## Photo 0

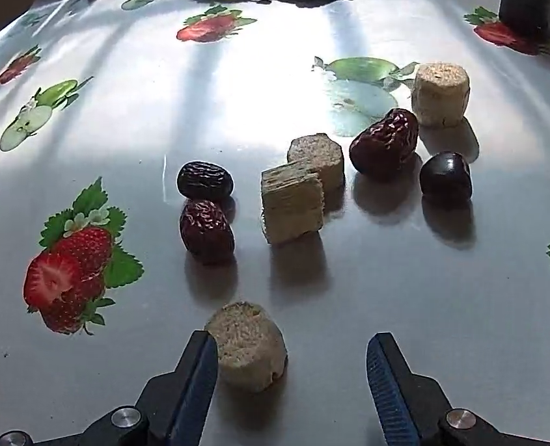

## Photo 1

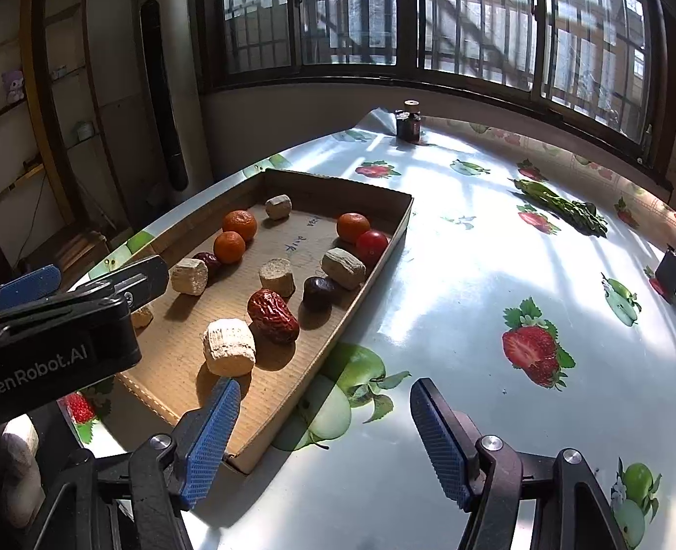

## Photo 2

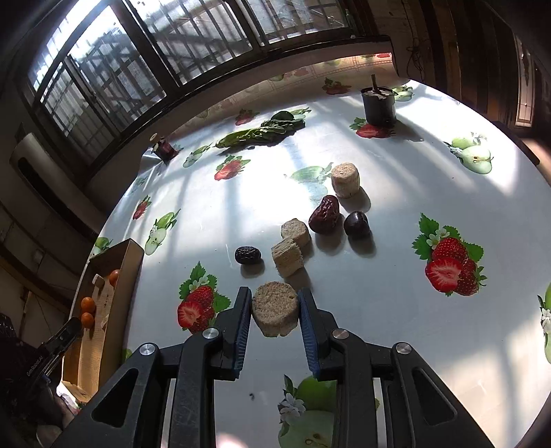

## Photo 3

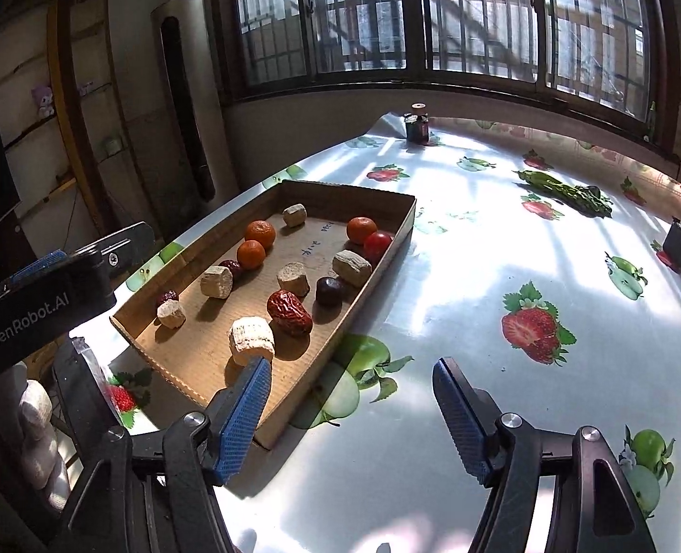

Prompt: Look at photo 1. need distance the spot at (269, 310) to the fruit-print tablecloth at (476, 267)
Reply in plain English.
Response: The actual distance between the spot at (269, 310) and the fruit-print tablecloth at (476, 267) is close to 20.5 cm.

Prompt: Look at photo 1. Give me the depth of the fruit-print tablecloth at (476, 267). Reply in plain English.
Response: The fruit-print tablecloth at (476, 267) lies at roughly 28.0 cm from the camera.

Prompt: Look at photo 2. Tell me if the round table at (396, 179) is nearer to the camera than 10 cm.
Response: no

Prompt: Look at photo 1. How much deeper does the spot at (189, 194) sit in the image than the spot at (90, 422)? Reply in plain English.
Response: The depth gap between the spot at (90, 422) and the farther spot at (189, 194) is 163.5 cm.

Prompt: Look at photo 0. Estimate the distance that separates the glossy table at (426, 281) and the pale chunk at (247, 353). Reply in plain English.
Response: Going straight from the glossy table at (426, 281) to the pale chunk at (247, 353) covers 7.9 cm.

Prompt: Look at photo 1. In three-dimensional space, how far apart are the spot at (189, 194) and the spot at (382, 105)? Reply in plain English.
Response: distance from the spot at (189, 194) to the spot at (382, 105) is roughly 132.0 cm

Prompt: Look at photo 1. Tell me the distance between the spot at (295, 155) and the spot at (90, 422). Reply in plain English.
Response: From the spot at (295, 155) to the spot at (90, 422) it is 47.7 cm.

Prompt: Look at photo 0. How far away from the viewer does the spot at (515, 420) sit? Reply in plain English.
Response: Relative to the camera, the spot at (515, 420) sits at a depth of 11.3 cm.

